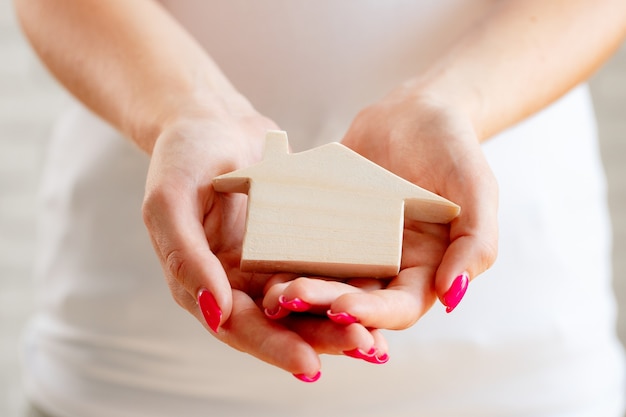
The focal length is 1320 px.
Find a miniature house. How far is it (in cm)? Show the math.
Position in the image: (327, 211)
Opposite edges: (215, 189), (449, 221)
Size in pixels = sqrt((449 - 215)**2 + (221 - 189)**2) = 236 px
Real size ~ 10.2 cm
Depth = focal length * real size / size in pixels = 1320 * 10.2 / 236 = 57.1 cm
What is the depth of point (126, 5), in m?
0.668
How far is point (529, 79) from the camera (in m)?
0.652
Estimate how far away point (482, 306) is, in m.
0.672
